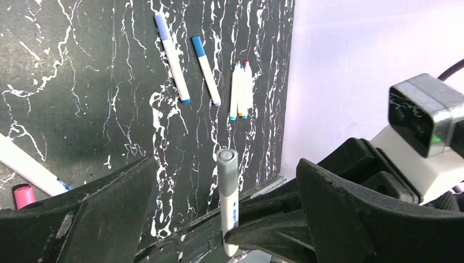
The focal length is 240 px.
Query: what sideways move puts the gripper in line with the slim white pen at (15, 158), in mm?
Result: 167 millimetres to the left
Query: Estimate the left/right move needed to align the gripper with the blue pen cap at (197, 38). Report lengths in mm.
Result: 46 millimetres to the left
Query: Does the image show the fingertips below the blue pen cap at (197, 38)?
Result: yes
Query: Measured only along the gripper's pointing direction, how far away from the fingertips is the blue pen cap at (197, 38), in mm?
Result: 257 millimetres
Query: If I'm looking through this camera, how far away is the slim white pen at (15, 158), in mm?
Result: 185 millimetres
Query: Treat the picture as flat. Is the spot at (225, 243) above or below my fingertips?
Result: below
